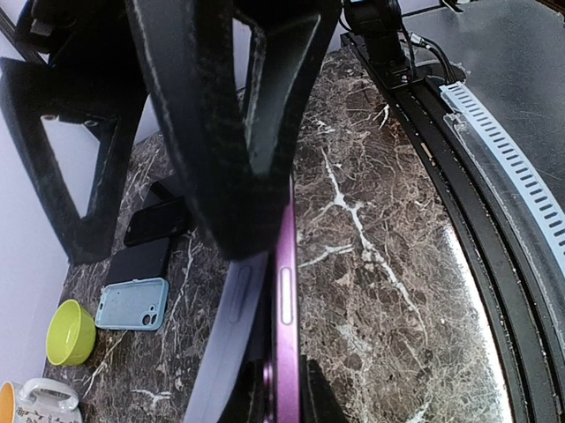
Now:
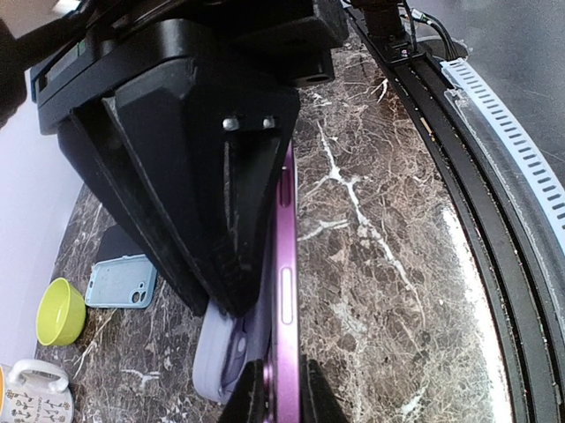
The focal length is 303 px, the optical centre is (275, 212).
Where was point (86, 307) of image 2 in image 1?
[97, 328]
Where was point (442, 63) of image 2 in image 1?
[441, 88]
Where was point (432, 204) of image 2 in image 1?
[433, 227]
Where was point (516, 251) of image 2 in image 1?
[514, 270]
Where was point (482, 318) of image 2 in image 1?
[482, 335]
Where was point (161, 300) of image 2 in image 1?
[172, 323]
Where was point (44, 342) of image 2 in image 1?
[54, 362]
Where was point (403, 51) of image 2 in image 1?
[403, 77]
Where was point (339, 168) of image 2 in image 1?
[343, 195]
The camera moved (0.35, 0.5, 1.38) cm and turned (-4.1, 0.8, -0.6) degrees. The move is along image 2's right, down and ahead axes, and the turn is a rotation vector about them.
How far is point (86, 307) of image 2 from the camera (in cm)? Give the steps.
Match in image 1: (97, 328)
Lens distortion: too large to triangulate
Depth ≈ 40.4 cm
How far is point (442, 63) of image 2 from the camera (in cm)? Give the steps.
Match in image 1: (441, 88)
Lens distortion: too large to triangulate
Depth ≈ 36.6 cm
